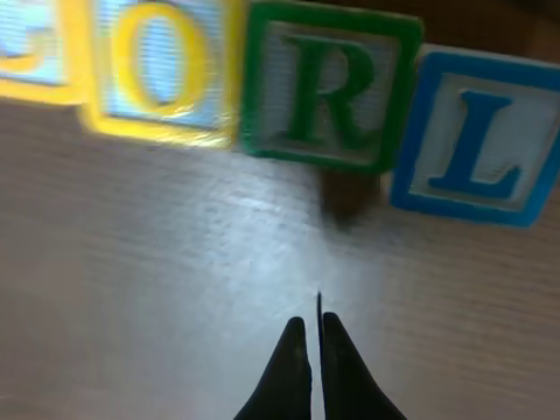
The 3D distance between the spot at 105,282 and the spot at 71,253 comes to 1.5 centimetres.
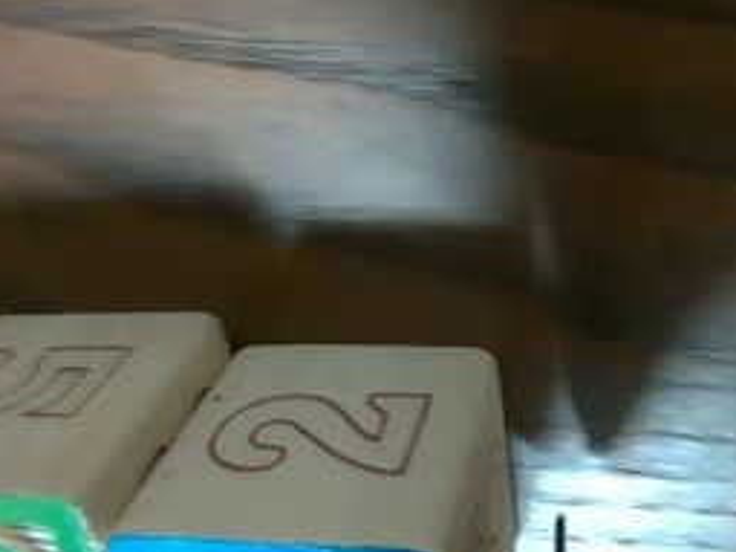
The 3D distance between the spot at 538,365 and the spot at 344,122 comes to 3.3 centimetres.
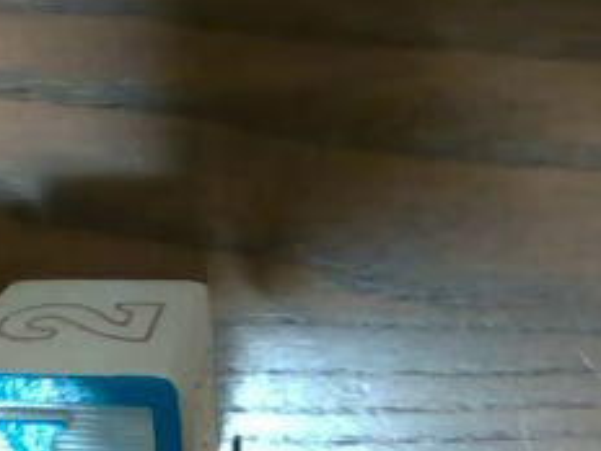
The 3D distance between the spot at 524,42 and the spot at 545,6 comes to 0.5 centimetres.
